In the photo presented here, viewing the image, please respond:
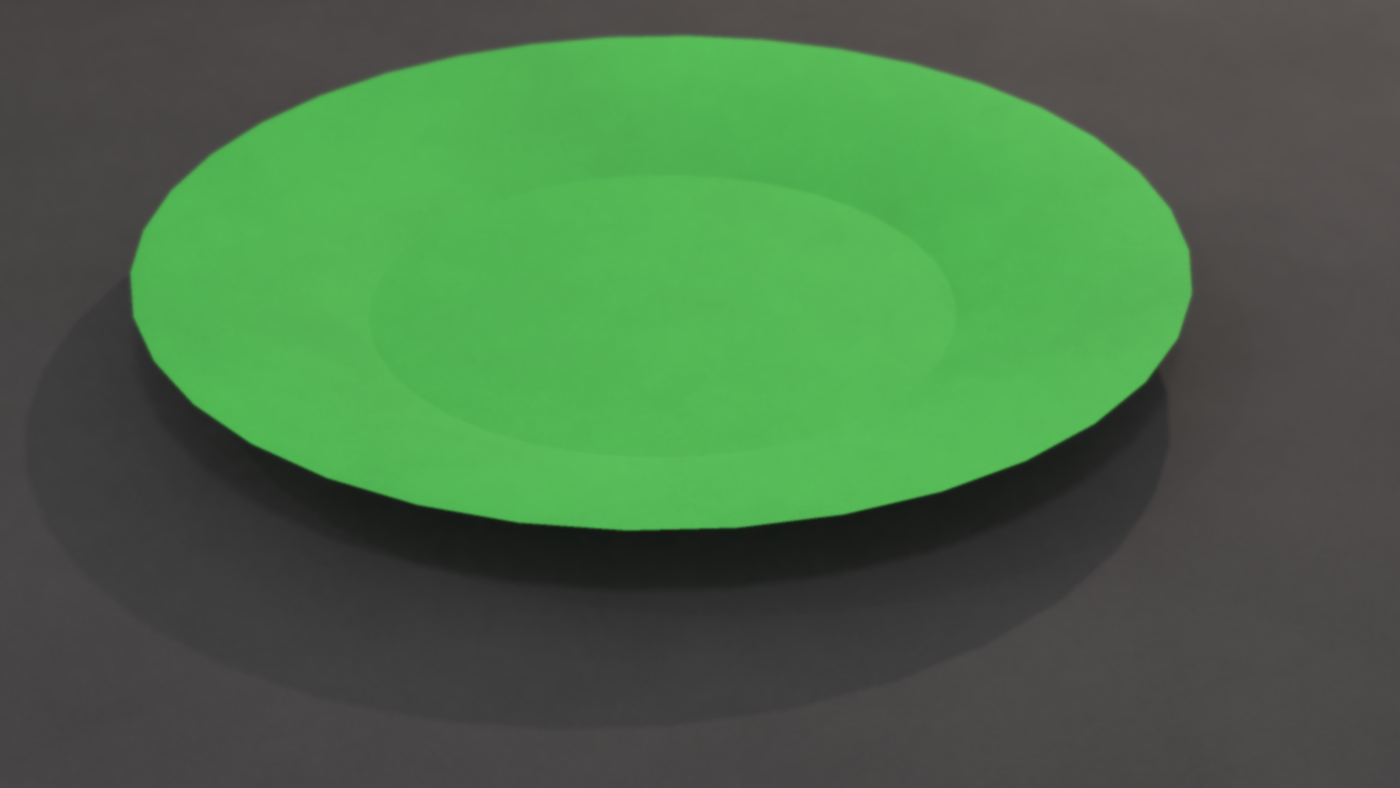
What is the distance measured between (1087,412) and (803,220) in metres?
0.101

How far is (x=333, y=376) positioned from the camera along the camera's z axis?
16.86 inches

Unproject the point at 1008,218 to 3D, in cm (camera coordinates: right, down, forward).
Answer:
(5.7, -3.2, 47.6)

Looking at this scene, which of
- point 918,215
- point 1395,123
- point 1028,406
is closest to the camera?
point 1028,406

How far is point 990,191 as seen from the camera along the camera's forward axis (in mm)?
485

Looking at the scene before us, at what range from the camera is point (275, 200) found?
1.566 ft

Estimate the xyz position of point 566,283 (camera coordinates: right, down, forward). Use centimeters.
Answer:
(-2.4, -2.0, 46.8)

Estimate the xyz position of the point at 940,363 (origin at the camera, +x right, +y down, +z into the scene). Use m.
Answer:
(0.041, -0.005, 0.442)

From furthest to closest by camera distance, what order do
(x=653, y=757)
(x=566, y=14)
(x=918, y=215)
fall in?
(x=566, y=14) > (x=918, y=215) > (x=653, y=757)

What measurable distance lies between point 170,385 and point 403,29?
159 millimetres

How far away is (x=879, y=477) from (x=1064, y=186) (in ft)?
0.359

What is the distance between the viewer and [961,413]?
0.415m

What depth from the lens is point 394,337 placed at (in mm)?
451

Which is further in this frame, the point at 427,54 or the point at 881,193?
the point at 427,54

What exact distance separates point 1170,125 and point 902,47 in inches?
2.63

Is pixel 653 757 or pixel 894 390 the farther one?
pixel 894 390

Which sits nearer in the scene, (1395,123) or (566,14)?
(1395,123)

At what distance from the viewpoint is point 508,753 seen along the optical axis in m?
0.358

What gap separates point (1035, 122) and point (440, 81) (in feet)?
0.388

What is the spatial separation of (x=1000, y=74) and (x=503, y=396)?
0.173 meters

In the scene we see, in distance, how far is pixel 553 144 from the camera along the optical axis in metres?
0.509

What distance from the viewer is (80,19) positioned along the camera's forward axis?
1.921 feet

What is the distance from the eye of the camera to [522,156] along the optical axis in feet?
1.659
